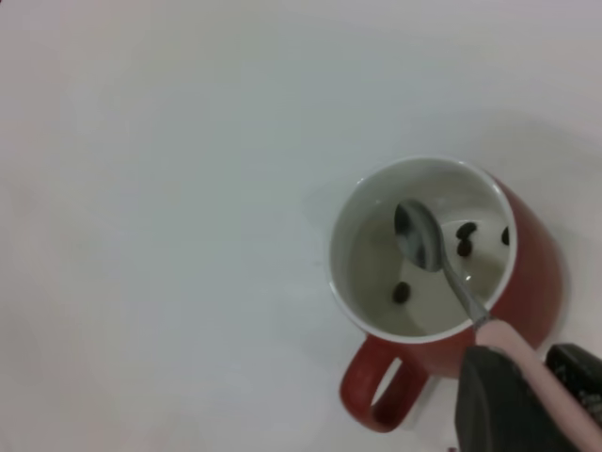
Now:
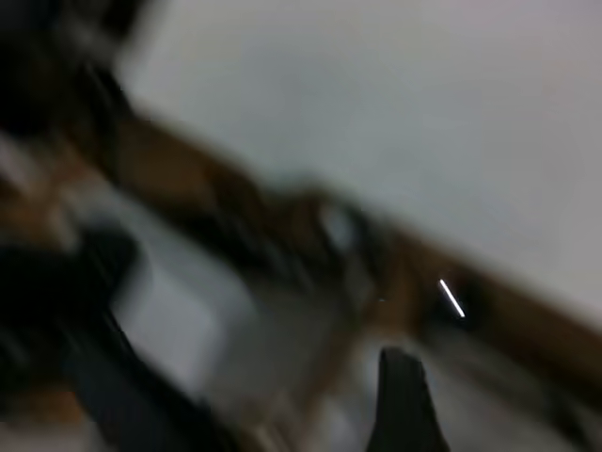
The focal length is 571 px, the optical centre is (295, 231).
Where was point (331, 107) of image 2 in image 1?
[42, 408]
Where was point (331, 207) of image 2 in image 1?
out of view
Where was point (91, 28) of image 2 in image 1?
out of view
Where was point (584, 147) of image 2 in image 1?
out of view
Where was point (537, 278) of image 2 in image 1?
out of view
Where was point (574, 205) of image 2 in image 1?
out of view
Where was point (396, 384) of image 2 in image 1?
on the gripper
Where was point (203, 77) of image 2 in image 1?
out of view
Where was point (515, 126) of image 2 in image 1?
out of view
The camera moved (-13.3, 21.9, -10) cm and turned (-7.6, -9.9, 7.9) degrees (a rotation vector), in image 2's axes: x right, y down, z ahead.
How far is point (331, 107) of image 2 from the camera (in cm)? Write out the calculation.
Same point in image 1: (42, 408)
Lens distortion: small
Without the rotation = (42, 408) rotated by (7.6, 9.9, -7.9) degrees = (178, 344)
Parallax in y = 344 - 107 = 237 px
Pixels from centre = 344 - 231 = 113 px
Depth = (focal length * move down - pixels from centre * move ahead) / parallax = (571 * 21.9 - 113 * (-10)) / 237 = (12504.9 - (-1130)) / 237 = 13634.9 / 237 = 57.5 cm
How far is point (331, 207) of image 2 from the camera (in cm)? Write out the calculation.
Same point in image 1: out of view, so can't triangulate
Estimated depth ~ 55.9 cm
